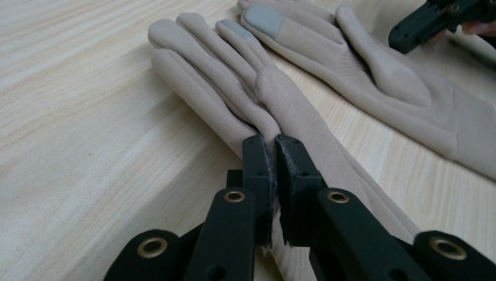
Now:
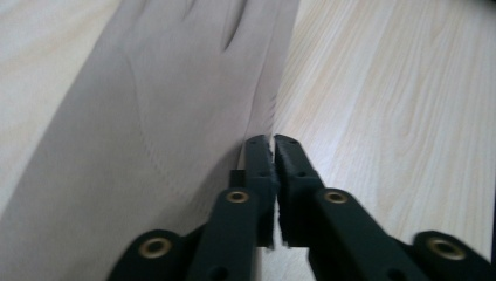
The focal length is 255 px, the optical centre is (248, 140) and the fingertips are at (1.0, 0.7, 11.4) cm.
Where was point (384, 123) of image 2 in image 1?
[407, 196]
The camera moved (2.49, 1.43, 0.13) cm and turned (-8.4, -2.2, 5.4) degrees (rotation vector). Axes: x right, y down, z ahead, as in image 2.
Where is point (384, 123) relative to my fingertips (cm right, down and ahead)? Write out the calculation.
In image 1: (407, 196)
Lens distortion: small
Corrected for the turn = (407, 196) rotated by (8.4, 2.2, -5.4) degrees = (421, 143)
Parallax in x = 421 - 384 = 37 px
Pixels from centre = 421 - 248 = 173 px
Depth = (focal length * move right - pixels from centre * move ahead) / parallax = (255 * 2.49 - 173 * 0.13) / 37 = (634.95 - 22.49) / 37 = 612.46 / 37 = 16.6 cm
Right of the camera = (x - centre x) * depth / focal length = (384 - 248) * 16.6 / 255 = 8.9 cm
Down from the camera = (y - centre y) * depth / focal length = (123 - 140) * 16.6 / 255 = -1.1 cm
Offset = (right, down, depth) - fingertips = (8.9, -1.1, 16.6) - (1.0, 0.7, 11.4) = (7.9, -1.8, 5.2) cm
Between the fingers? no
